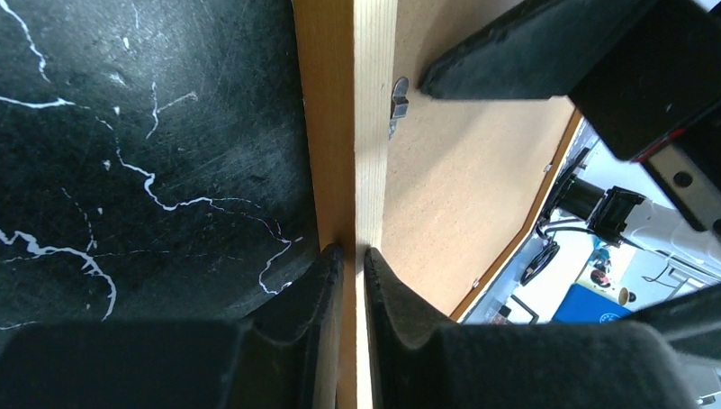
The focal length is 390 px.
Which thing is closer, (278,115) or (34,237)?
(34,237)

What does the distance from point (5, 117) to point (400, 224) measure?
0.508ft

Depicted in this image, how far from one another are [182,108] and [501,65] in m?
0.104

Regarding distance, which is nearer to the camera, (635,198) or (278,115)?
(278,115)

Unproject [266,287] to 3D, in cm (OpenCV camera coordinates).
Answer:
(-3.5, 3.1, 14.4)

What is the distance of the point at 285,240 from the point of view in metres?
0.138

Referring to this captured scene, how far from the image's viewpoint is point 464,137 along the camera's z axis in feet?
0.653

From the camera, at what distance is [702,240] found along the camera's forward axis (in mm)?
474

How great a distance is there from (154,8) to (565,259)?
324.4 centimetres

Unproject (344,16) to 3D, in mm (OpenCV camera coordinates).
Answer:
(-4, -42, 86)

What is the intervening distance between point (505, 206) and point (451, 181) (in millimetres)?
178

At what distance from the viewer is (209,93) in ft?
0.286

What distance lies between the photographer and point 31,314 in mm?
81

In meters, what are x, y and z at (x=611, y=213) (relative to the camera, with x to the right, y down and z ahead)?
(0.400, 0.015, 0.619)

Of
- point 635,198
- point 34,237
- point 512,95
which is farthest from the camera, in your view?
point 635,198

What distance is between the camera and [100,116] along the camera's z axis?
72 millimetres

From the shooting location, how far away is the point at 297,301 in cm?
8.9

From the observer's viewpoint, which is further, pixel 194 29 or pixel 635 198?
pixel 635 198

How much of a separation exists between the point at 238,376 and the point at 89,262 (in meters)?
0.069

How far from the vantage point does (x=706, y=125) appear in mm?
141

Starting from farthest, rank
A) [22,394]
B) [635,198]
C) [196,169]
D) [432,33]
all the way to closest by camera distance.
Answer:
1. [635,198]
2. [432,33]
3. [196,169]
4. [22,394]

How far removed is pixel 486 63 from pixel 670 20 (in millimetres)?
67

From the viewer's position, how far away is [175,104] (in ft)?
0.270
